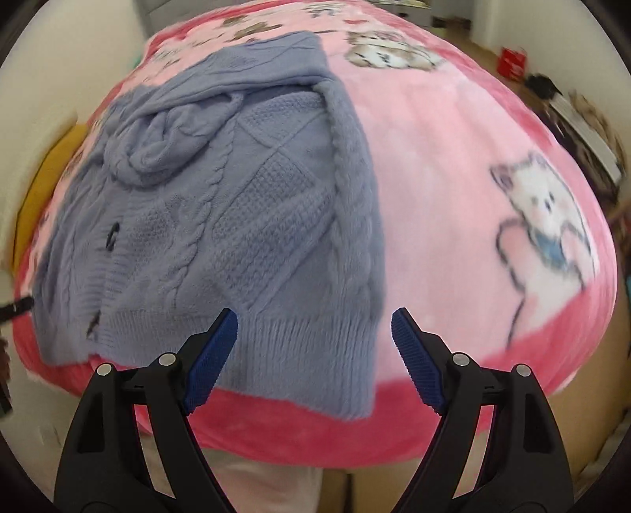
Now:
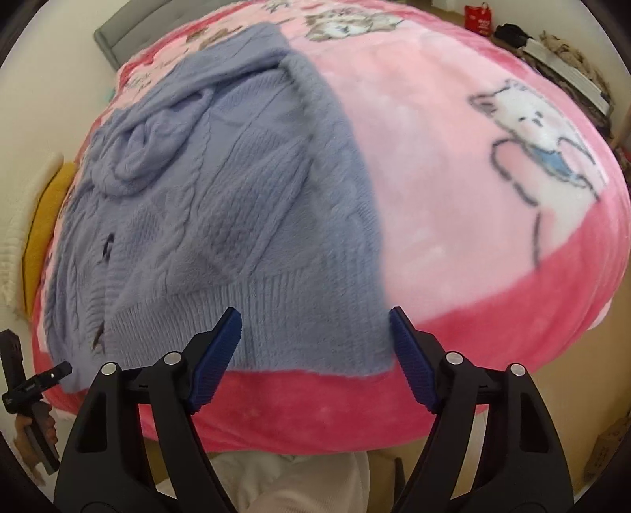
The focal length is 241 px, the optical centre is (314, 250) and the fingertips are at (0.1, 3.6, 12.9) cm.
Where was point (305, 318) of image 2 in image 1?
[304, 364]
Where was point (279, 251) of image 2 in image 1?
[289, 297]
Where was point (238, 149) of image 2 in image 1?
[262, 174]
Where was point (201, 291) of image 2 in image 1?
[210, 317]
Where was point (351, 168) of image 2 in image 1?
[371, 238]
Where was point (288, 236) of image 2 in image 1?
[300, 285]
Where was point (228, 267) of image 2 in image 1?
[239, 301]
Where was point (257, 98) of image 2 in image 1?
[288, 120]
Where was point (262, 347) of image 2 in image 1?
[261, 377]
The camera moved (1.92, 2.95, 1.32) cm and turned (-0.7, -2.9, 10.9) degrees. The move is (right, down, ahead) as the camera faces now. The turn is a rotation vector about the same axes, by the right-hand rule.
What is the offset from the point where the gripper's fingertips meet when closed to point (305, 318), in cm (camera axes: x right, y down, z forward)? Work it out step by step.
Same point in image 1: (304, 364)
Lens distortion: too large to triangulate
Depth ≈ 13.2 cm
Right of the camera = (x − centre x) × depth / focal length = (305 − 314) × 13.2 / 241 = -0.5 cm
Down from the camera = (y − centre y) × depth / focal length = (318 − 250) × 13.2 / 241 = 3.7 cm
From the fingertips = (right, down, depth) − fingertips = (-0.5, 3.7, 13.2) − (0.1, 3.6, 12.9) = (-0.6, 0.1, 0.3) cm
If I closed now, would that point be between the fingertips? yes
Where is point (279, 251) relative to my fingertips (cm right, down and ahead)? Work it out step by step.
Same point in image 1: (289, 297)
Lens distortion: small
Without the rotation = (289, 297) rotated by (0.7, 2.9, -10.9) degrees = (310, 297)
Parallax in y = 297 − 251 = 46 px
Pixels from centre = 297 − 250 = 47 px
Depth = (focal length × move down − pixels from centre × move ahead) / parallax = (241 × 2.95 − 47 × 1.32) / 46 = (710.95 − 62.04) / 46 = 648.91 / 46 = 14.1 cm
Right of the camera = (x − centre x) × depth / focal length = (279 − 314) × 14.1 / 241 = -2.0 cm
Down from the camera = (y − centre y) × depth / focal length = (251 − 250) × 14.1 / 241 = 0.1 cm
From the fingertips = (right, down, depth) − fingertips = (-2.0, 0.1, 14.1) − (0.1, 3.6, 12.9) = (-2.1, -3.5, 1.2) cm
If I closed now, would that point be between the fingertips? no
